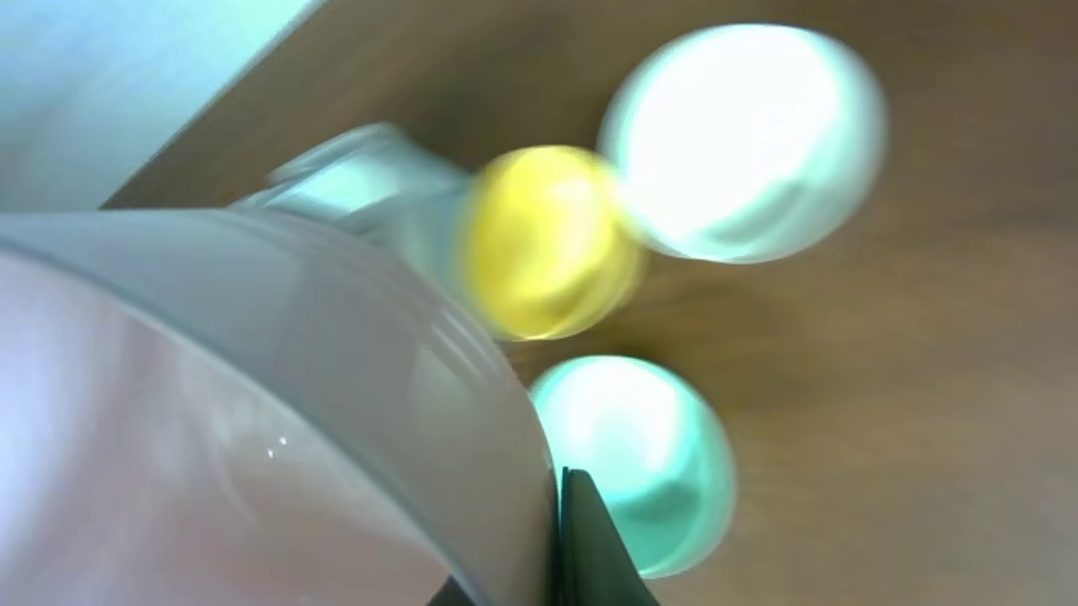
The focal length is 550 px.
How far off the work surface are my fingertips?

0.250 m

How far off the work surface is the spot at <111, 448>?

0.283 m

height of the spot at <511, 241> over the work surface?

0.024 m

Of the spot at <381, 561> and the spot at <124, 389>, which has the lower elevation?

the spot at <381, 561>

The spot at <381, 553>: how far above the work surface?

0.244 m

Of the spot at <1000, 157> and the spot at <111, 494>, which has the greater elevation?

the spot at <111, 494>

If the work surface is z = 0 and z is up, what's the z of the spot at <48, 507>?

0.291 m

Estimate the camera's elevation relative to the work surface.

0.330 m

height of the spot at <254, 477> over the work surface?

0.260 m

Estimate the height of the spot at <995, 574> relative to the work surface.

0.000 m

